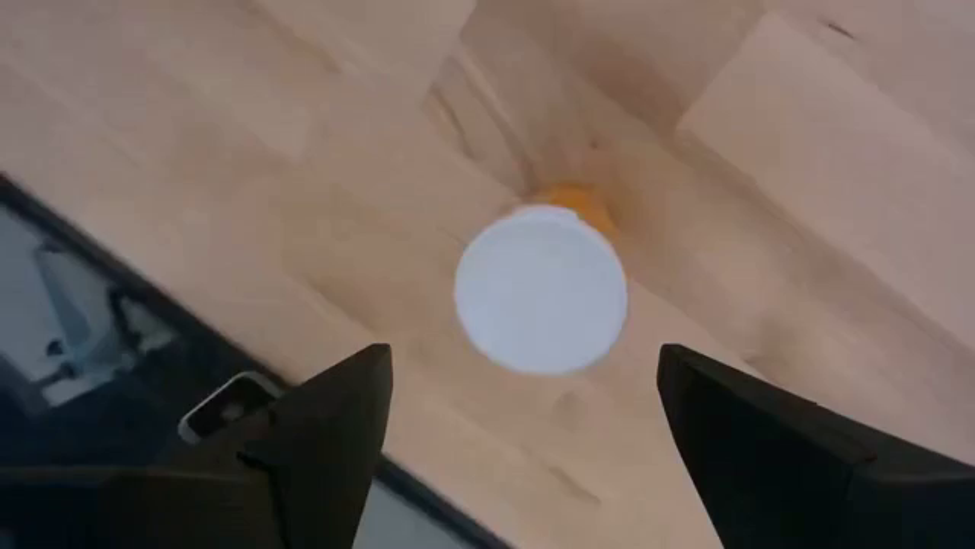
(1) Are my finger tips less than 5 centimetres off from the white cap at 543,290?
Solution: yes
